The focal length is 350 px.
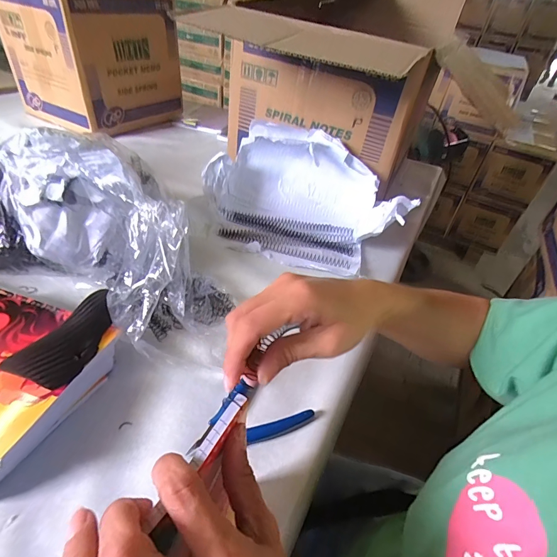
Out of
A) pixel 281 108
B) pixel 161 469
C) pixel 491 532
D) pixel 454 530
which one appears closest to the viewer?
pixel 161 469

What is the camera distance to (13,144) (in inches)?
16.45

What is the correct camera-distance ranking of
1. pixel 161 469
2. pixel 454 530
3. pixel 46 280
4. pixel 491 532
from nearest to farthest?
pixel 161 469, pixel 491 532, pixel 454 530, pixel 46 280

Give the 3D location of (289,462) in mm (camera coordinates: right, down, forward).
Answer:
(10, 172, 328)

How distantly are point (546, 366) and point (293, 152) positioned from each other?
0.488 metres

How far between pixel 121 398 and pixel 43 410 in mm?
76

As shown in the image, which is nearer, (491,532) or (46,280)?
(491,532)

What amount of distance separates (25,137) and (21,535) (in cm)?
40.5

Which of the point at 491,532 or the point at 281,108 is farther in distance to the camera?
the point at 281,108

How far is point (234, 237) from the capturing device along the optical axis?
0.590m

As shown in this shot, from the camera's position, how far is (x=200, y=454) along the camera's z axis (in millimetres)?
187

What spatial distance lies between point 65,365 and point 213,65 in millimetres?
1880

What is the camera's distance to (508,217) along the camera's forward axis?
70.59 inches

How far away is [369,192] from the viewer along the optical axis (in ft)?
2.006

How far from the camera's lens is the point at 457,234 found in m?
1.928

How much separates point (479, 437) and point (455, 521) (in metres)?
0.061

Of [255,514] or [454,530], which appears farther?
[454,530]

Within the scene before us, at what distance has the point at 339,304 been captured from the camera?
235 mm

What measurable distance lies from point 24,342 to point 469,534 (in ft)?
1.328

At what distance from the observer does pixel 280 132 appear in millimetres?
592

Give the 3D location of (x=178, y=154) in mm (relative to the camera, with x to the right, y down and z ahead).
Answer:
(-235, -291, 822)

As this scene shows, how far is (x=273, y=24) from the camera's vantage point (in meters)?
0.541

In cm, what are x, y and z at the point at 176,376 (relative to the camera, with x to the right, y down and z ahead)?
(-11.0, 10.6, 37.9)
